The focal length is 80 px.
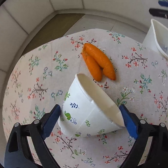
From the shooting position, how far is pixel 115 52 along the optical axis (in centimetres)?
14.1

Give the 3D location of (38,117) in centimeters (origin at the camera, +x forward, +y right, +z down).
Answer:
(13.3, -9.3, 6.6)

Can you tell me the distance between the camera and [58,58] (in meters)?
0.16

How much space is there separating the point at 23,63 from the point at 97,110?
0.24m

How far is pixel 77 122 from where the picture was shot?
8.7cm

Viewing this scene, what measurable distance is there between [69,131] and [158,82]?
0.19 m

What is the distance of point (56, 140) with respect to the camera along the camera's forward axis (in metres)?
0.12

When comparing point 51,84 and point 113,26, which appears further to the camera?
point 113,26

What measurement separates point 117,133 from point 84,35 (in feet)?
0.70

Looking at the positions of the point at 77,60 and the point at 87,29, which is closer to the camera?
the point at 77,60

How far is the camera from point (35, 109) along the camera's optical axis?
0.14 metres

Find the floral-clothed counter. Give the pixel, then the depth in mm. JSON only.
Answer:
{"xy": [148, 90], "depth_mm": 113}

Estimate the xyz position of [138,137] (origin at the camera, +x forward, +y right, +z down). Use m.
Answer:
(0.044, 0.045, 0.045)

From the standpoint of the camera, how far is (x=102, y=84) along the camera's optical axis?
0.433 feet

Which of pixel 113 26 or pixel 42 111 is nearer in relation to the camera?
pixel 42 111

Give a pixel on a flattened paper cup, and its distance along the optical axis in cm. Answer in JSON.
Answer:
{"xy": [90, 109], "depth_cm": 7.3}

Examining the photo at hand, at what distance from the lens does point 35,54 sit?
17.5 centimetres

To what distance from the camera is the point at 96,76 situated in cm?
12.9

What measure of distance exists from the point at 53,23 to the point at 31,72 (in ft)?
2.56
